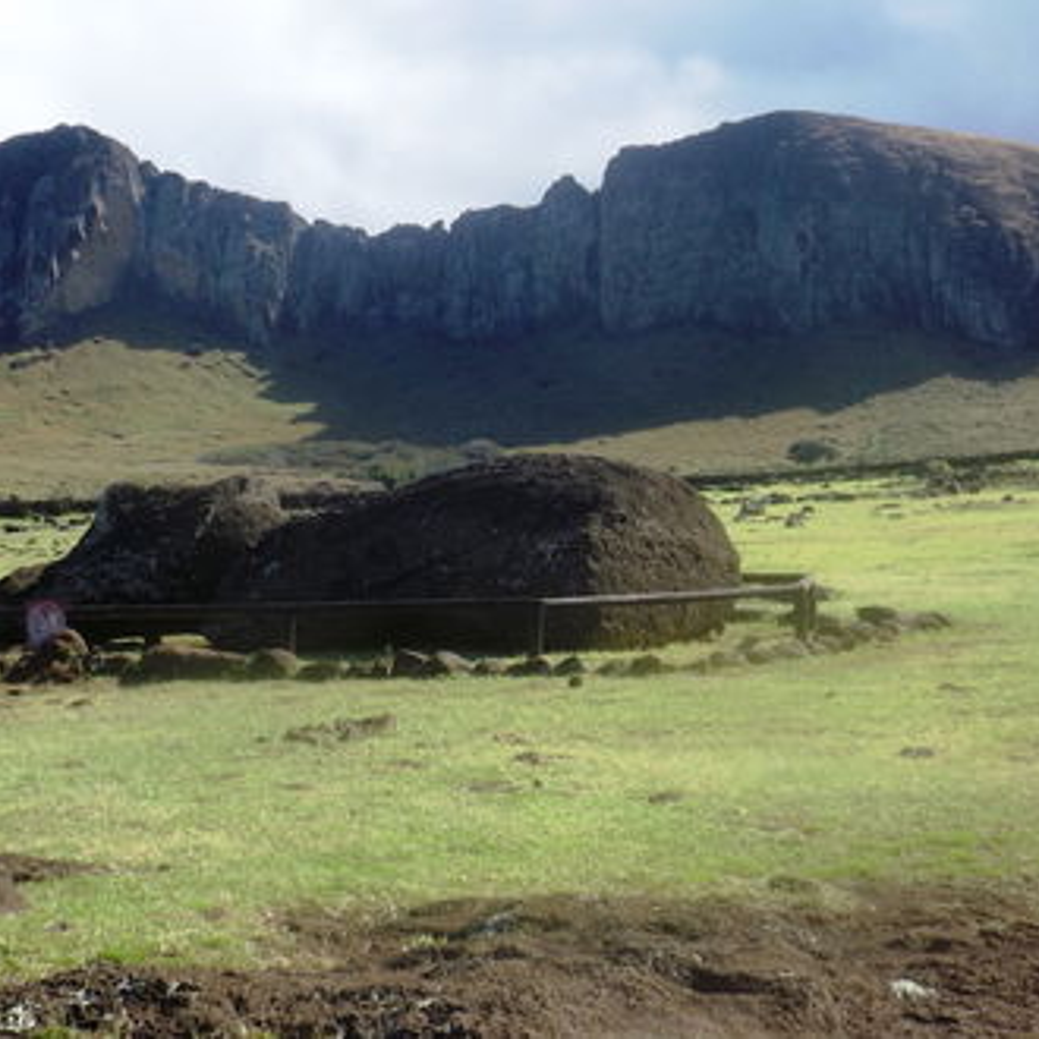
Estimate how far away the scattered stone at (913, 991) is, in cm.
723.0
